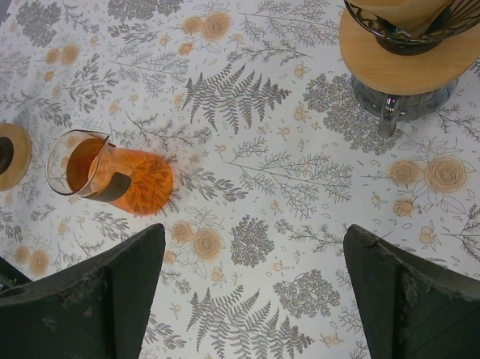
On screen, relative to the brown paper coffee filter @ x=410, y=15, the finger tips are lower.
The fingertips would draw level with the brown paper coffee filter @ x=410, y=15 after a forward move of 6 inches.
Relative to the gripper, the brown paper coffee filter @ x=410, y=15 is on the right.
